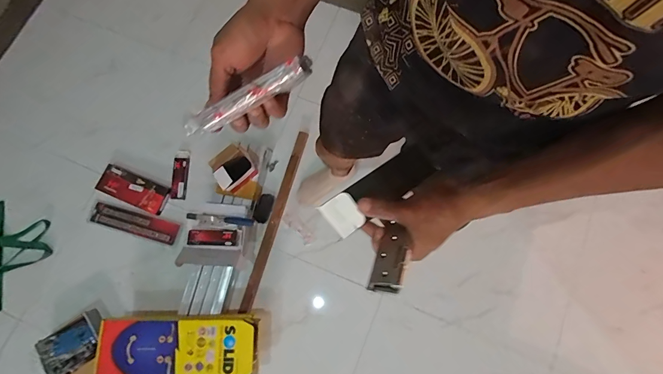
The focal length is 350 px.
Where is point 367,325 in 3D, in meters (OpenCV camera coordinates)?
(0.130, 0.497, 1.239)

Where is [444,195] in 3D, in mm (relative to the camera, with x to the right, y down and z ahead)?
(135, 10, 410)

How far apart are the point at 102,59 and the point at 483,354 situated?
192.1 cm

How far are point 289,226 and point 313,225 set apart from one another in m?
0.091

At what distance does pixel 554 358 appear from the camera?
114.8cm

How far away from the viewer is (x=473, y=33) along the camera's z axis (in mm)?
273

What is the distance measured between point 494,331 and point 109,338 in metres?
1.254

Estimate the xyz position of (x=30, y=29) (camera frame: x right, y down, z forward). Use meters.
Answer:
(-1.322, -0.693, 1.517)

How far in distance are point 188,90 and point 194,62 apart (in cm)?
14.2

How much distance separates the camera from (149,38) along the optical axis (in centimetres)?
154.2

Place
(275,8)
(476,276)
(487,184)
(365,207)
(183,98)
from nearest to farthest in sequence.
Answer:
(275,8)
(487,184)
(365,207)
(476,276)
(183,98)

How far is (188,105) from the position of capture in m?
1.562

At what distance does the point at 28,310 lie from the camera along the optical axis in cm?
122.4

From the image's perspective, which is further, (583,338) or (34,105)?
(34,105)

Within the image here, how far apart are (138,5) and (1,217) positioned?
3.365 feet

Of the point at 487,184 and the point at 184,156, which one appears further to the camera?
the point at 184,156

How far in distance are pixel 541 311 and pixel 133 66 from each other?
189.8 centimetres

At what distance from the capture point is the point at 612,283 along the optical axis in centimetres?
118.2

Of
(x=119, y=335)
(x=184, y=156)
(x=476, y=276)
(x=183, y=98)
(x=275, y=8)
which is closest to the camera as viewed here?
(x=275, y=8)

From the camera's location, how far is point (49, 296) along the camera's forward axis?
4.101 ft

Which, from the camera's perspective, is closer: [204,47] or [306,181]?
[306,181]

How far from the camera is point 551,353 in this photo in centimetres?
115.5

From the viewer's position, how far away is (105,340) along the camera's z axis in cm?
106.7
